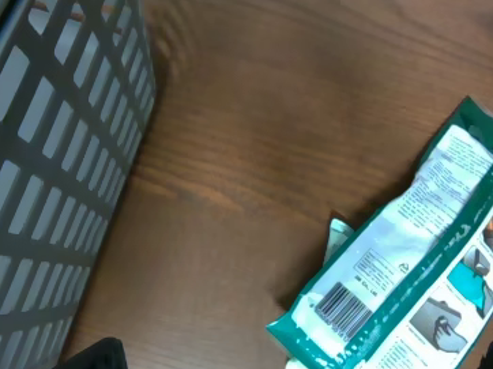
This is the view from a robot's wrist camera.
> Can the hand, opened 0.09 m, get around the barcode at [341, 308]? Reply YES or NO.
YES.
> Give the depth of the barcode at [341, 308] relative to the camera.
Around 0.339 m.
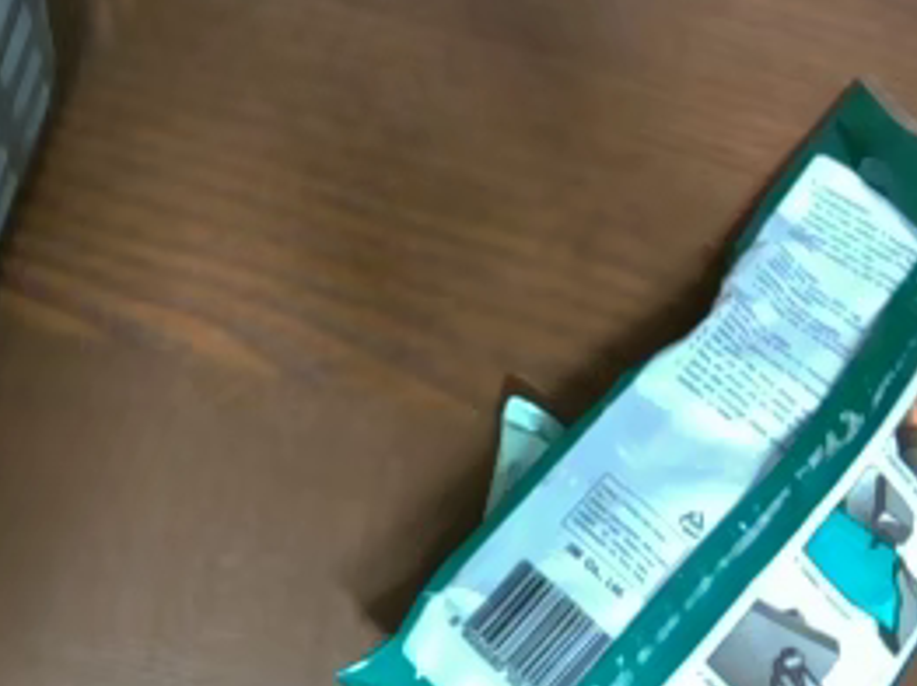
> Give the depth of the barcode at [530, 628] relative to the camera.
Around 0.338 m.
